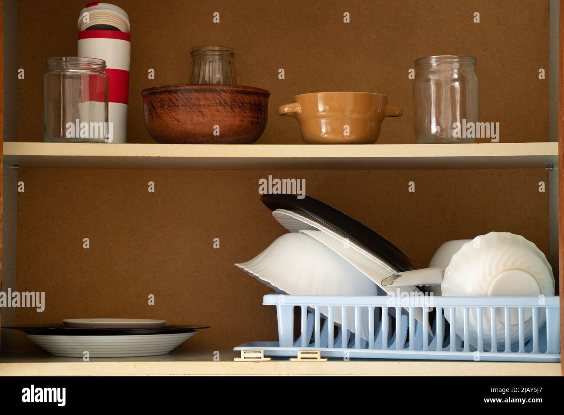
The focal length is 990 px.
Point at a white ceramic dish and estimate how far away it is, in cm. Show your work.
Position in the image: (109, 344)
Endpoints: (27, 337), (195, 332)
Span in pixels = √((195 − 27)² + (337 − 332)²) = 168 px
Physical span ≈ 22.5 cm
Distance = focal length × physical span ÷ span in pixels = 990 × 22.5 ÷ 168 = 132.6 cm
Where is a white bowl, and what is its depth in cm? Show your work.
Position in the image: (310, 273)
Endpoints: (261, 253), (375, 294)
Span in pixels = √((375 − 261)² + (294 − 253)²) = 121 px
Physical span ≈ 16.4 cm
Distance = focal length × physical span ÷ span in pixels = 990 × 16.4 ÷ 121 = 134.2 cm
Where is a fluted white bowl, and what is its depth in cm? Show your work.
Position in the image: (497, 279)
Endpoints: (458, 334), (529, 241)
Span in pixels = √((529 − 458)² + (334 − 241)²) = 117 px
Physical span ≈ 15.1 cm
Distance = focal length × physical span ÷ span in pixels = 990 × 15.1 ÷ 117 = 127.8 cm
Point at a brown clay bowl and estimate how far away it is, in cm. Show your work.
Position in the image: (205, 114)
Endpoints: (143, 113), (267, 114)
Span in pixels = √((267 − 143)² + (114 − 113)²) = 124 px
Physical span ≈ 16.8 cm
Distance = focal length × physical span ÷ span in pixels = 990 × 16.8 ÷ 124 = 134.1 cm
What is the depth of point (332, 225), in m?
1.345
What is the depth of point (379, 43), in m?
1.533
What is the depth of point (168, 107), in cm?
133.7
